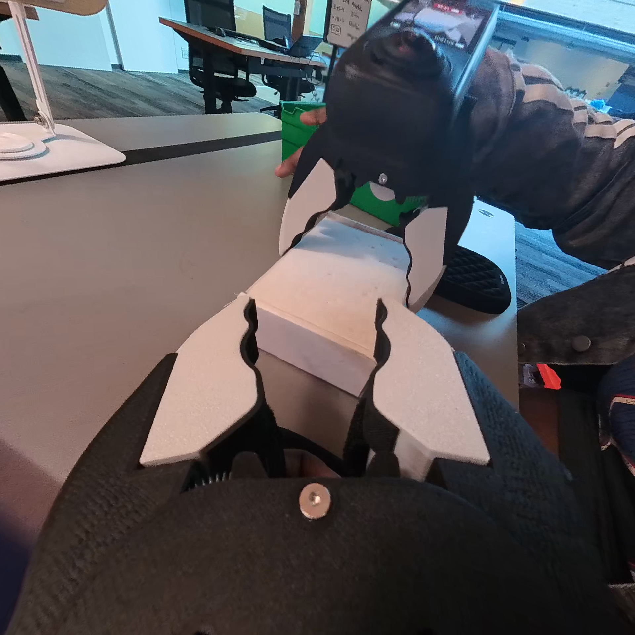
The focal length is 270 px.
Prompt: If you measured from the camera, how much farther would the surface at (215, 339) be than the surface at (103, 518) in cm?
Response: about 4.5 centimetres

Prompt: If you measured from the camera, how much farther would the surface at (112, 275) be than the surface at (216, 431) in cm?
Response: about 17.4 centimetres

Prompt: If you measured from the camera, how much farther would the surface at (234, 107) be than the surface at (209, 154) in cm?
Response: about 313.5 centimetres

